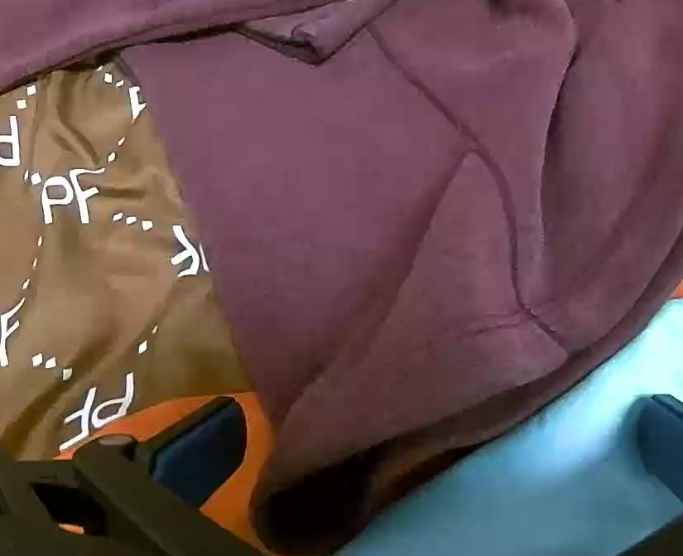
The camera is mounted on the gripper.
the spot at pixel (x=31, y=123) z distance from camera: 27.7 centimetres
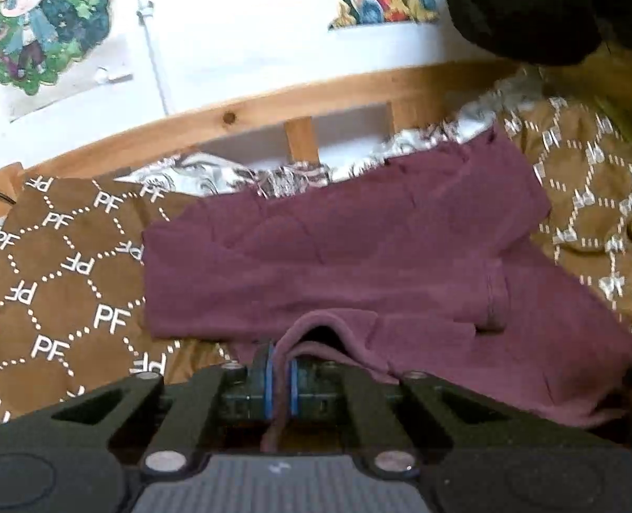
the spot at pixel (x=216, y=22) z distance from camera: 56.7 centimetres
